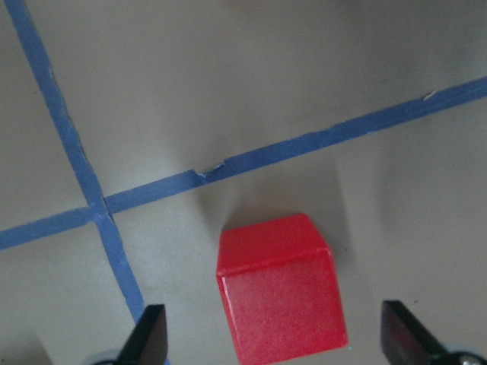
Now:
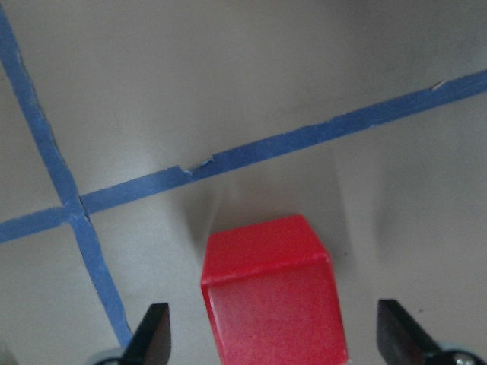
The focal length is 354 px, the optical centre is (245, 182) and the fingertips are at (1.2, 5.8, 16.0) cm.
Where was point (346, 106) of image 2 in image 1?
[345, 115]
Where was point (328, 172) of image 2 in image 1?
[329, 175]
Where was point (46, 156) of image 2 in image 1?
[74, 161]
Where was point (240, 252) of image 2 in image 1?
[251, 247]
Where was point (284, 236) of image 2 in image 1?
[290, 232]
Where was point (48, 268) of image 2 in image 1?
[74, 264]
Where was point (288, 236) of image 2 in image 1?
[293, 233]
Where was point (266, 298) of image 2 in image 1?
[274, 287]
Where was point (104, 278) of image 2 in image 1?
[125, 272]
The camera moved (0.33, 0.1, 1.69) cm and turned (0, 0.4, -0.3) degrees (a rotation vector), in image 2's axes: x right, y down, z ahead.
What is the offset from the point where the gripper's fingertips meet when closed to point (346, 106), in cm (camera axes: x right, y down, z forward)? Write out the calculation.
Match in image 1: (345, 115)
Lens distortion: small, but the shift is too small to rely on once the turn is undone
Depth by eye: about 16.4 cm
Right of the camera = (x - centre x) * depth / focal length = (346 - 245) * 16.4 / 354 = 4.7 cm
Down from the camera = (y - centre y) * depth / focal length = (106 - 182) * 16.4 / 354 = -3.5 cm
From the fingertips = (right, down, depth) - fingertips = (4.7, -3.5, 16.4) - (1.2, 5.8, 16.0) = (3.5, -9.3, 0.4) cm
Between the fingers? no
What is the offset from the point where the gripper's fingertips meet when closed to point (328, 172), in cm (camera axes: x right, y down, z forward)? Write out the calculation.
Match in image 1: (329, 175)
Lens distortion: small
Corrected for the turn = (329, 175) rotated by (0, -0.4, 0.3) degrees = (326, 175)
Disparity in y = 175 - 172 = 3 px, too small to triangulate
Depth by eye: about 17.0 cm
Right of the camera = (x - centre x) * depth / focal length = (328 - 245) * 17.0 / 354 = 4.0 cm
Down from the camera = (y - centre y) * depth / focal length = (172 - 182) * 17.0 / 354 = -0.5 cm
From the fingertips = (right, down, depth) - fingertips = (4.0, -0.5, 17.0) - (1.2, 5.8, 16.0) = (2.8, -6.3, 1.0) cm
Between the fingers? no
